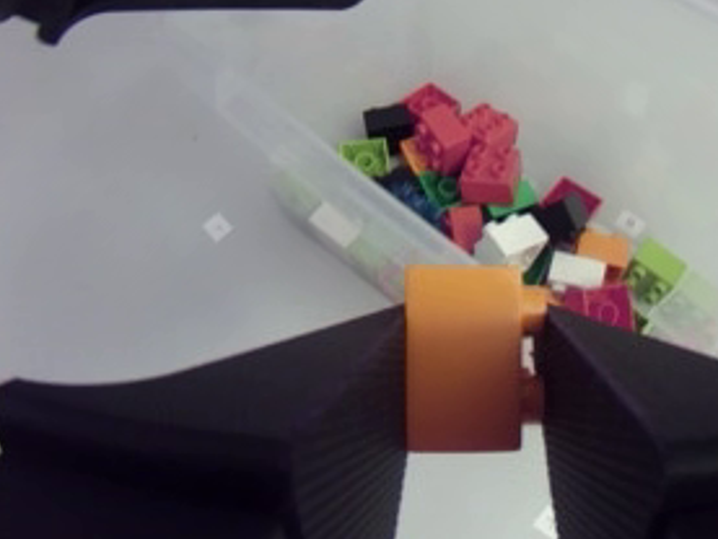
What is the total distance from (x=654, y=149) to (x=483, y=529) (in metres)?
0.23

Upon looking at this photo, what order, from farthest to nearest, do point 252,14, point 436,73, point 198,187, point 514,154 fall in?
point 198,187, point 436,73, point 514,154, point 252,14

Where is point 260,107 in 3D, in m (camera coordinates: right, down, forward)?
(-0.038, -0.059, 0.215)

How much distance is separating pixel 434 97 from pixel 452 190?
8.2 centimetres

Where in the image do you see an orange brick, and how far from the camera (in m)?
(462, 356), 0.097 m

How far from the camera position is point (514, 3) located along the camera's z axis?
30.1cm

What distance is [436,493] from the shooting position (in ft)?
1.02

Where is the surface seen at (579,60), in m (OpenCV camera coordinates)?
(0.120, -0.114, 0.293)

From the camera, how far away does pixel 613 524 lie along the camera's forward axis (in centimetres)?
5.4

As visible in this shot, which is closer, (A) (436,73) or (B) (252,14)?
(B) (252,14)

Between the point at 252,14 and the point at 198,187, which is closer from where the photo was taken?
the point at 252,14

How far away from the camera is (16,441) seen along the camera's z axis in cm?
4.9

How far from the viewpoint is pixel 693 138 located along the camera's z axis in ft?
0.88

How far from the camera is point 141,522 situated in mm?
44

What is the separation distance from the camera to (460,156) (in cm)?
35.6

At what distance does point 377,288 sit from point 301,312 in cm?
5.0

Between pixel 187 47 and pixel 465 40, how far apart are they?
19.0 centimetres

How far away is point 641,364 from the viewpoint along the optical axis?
0.06 metres
